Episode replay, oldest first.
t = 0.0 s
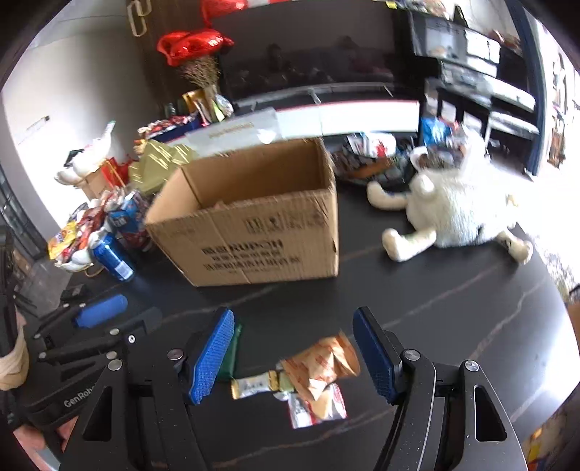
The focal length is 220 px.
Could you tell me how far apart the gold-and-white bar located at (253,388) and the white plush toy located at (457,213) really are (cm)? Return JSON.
{"result_cm": 36.1}
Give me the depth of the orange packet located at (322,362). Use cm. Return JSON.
{"result_cm": 20.8}
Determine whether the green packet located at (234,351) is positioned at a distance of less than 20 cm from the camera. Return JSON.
{"result": false}
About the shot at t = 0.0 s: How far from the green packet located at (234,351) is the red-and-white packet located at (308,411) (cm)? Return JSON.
{"result_cm": 12.1}
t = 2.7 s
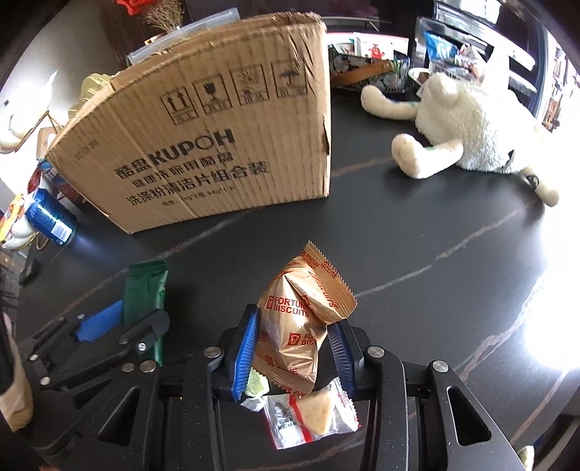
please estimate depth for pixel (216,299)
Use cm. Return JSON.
{"result_cm": 17.4}
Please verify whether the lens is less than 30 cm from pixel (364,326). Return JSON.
{"result": true}
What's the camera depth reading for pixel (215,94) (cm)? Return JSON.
{"result_cm": 9.6}
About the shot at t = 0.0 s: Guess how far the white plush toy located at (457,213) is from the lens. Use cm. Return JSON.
{"result_cm": 26.2}
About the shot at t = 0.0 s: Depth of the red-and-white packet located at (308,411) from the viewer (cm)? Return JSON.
{"result_cm": 20.0}
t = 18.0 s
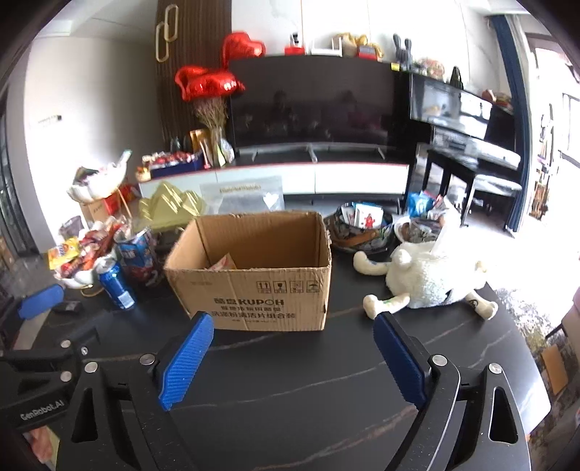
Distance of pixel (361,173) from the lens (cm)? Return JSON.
{"result_cm": 137.1}
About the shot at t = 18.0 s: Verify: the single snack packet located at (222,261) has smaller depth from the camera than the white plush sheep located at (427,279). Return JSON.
{"result": false}
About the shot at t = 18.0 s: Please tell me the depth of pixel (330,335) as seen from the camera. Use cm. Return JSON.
{"result_cm": 36.0}
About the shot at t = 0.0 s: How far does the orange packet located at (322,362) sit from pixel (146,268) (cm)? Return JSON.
{"result_cm": 40.2}
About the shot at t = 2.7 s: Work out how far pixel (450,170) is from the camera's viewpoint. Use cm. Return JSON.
{"result_cm": 20.6}
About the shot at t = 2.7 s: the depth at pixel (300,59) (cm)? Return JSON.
{"result_cm": 8.3}
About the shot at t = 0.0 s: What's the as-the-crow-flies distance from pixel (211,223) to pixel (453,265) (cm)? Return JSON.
{"result_cm": 35.2}
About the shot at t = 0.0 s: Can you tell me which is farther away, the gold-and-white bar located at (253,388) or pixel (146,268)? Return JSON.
{"result": "pixel (146,268)"}
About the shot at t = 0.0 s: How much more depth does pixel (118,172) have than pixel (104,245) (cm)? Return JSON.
{"result_cm": 153.9}
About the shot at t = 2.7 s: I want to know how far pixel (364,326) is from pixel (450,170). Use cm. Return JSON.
{"result_cm": 21.0}
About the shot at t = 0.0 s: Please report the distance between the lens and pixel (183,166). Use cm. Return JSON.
{"result_cm": 32.5}
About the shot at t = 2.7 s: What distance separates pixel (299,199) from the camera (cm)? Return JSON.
{"result_cm": 20.0}
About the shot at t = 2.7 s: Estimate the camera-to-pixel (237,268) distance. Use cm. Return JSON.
{"result_cm": 18.4}
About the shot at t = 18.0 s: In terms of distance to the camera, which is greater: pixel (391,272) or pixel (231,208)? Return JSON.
{"result": "pixel (231,208)"}
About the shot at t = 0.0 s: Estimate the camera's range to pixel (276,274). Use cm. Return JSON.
{"result_cm": 31.2}
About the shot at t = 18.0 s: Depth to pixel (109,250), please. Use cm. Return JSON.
{"result_cm": 39.0}
